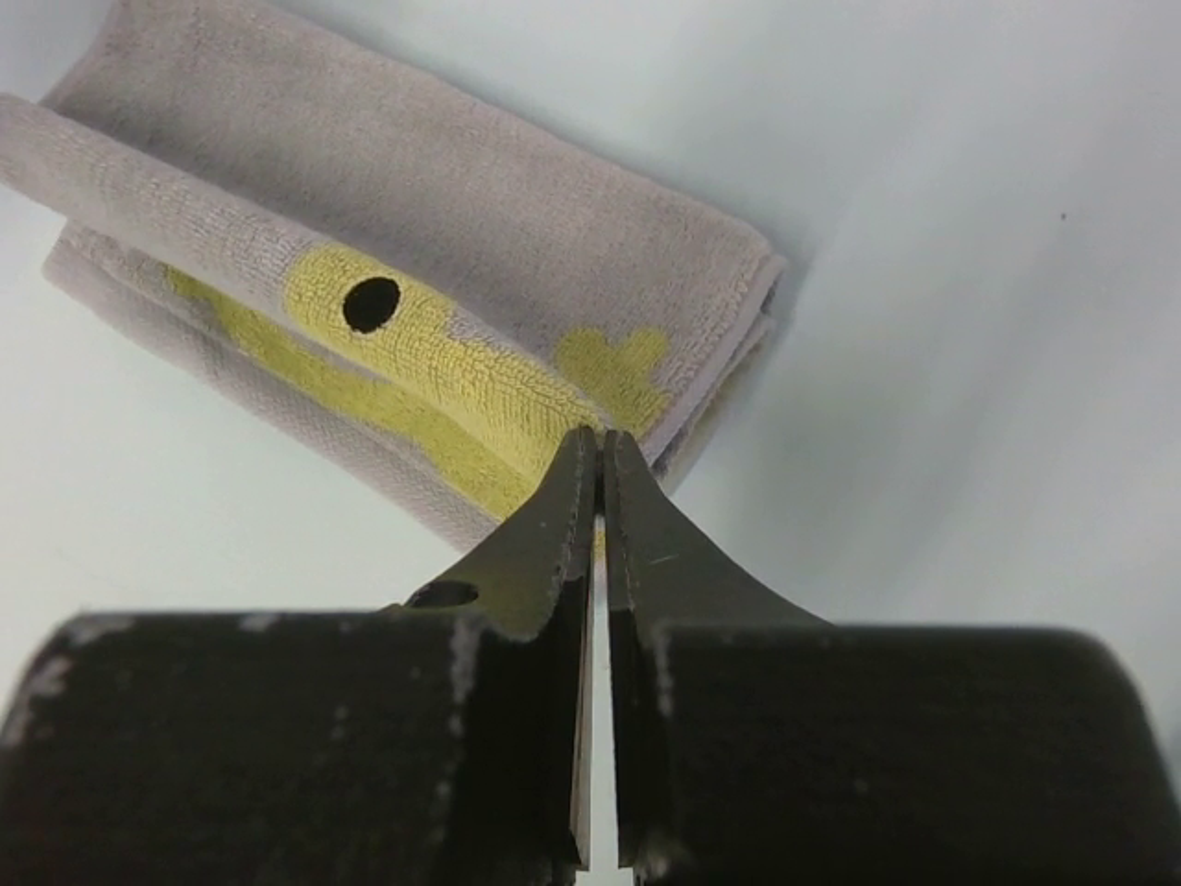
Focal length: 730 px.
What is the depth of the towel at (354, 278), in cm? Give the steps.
Physical size ≈ 13.6 cm
Endpoints: (284, 428), (446, 84)
Size in pixels = √((446 - 284)² + (428 - 84)²) = 380 px
Depth = focal length × physical size / size in pixels = 730 × 13.6 / 380 = 26.1 cm
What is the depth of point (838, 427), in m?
0.217
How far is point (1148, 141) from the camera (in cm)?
20.3
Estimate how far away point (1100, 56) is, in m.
0.209
